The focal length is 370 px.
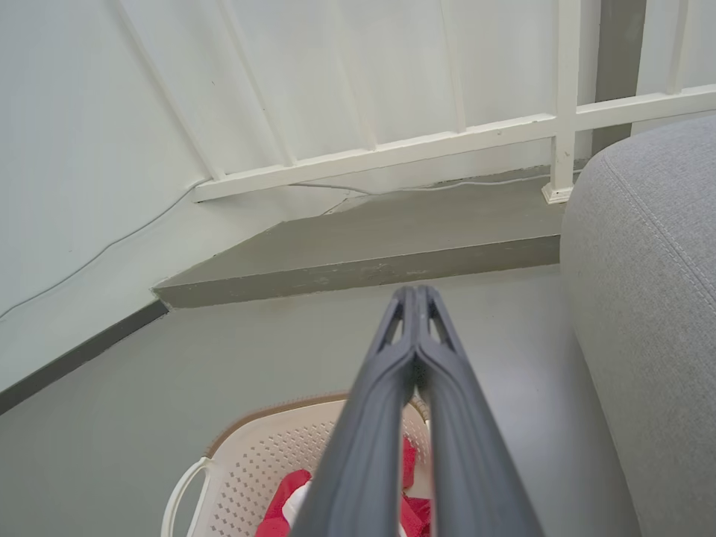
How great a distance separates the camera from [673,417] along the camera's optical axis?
216mm

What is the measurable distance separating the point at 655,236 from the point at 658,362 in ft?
0.334

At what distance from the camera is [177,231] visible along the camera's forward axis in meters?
0.917

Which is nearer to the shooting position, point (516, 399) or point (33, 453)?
point (516, 399)

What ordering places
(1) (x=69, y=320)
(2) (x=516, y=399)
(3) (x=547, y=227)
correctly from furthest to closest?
(1) (x=69, y=320) → (3) (x=547, y=227) → (2) (x=516, y=399)

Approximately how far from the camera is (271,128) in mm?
766

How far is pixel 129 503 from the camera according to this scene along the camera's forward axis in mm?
576

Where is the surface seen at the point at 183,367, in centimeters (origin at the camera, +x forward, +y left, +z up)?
(78.5, 35.3, -20.1)

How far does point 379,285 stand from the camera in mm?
800

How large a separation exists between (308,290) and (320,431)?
1.338 ft

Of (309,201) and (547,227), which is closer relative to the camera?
(547,227)

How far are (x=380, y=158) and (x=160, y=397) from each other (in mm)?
635

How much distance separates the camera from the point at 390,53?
83.6 cm

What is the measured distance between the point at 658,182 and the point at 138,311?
1.041 m

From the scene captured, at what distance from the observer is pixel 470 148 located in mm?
709

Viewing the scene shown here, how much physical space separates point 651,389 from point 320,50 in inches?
36.01

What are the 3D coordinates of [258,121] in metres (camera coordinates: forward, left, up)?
(0.912, 0.238, 0.357)

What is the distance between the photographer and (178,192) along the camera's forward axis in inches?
34.77

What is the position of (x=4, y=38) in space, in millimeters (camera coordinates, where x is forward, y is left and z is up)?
(647, 601, 392)

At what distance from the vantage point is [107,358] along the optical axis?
0.892 metres

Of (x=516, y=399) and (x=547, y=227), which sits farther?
(x=547, y=227)

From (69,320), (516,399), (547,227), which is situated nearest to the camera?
(516,399)

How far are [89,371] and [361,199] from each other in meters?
0.755
